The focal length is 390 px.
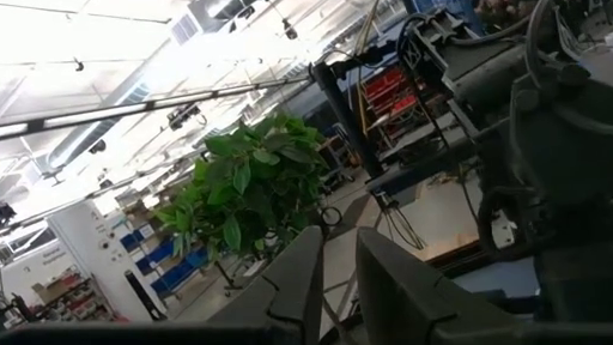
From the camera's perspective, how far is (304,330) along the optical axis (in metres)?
0.060

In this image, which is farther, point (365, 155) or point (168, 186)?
point (168, 186)

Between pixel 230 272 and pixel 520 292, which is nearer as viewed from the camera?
pixel 520 292

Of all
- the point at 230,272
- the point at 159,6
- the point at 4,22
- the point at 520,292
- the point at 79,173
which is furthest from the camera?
the point at 230,272

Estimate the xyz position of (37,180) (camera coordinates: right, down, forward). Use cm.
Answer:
(-337.9, 9.8, 480.0)

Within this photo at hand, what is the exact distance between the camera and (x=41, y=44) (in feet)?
11.770

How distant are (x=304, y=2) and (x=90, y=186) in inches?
145.89

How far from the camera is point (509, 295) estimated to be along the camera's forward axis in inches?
23.12

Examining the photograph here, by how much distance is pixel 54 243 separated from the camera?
16.039 ft

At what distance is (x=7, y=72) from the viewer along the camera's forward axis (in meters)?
3.575

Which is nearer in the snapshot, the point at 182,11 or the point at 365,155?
the point at 365,155

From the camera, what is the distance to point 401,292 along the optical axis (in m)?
0.069

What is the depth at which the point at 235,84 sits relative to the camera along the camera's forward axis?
16.794 ft

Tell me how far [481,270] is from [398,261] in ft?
2.280

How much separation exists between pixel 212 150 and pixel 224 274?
6.039 meters

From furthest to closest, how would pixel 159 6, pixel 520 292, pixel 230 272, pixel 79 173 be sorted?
1. pixel 230 272
2. pixel 79 173
3. pixel 159 6
4. pixel 520 292

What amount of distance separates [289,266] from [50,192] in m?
5.838

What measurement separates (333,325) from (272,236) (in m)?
0.159

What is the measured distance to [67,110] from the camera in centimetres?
440.8

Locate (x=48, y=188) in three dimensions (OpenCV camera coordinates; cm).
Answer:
(-329.5, 20.7, 487.8)

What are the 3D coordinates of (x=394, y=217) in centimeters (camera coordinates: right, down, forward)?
(31.0, 15.9, 137.0)

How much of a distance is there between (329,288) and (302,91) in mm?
2664

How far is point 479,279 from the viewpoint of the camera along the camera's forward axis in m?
0.669
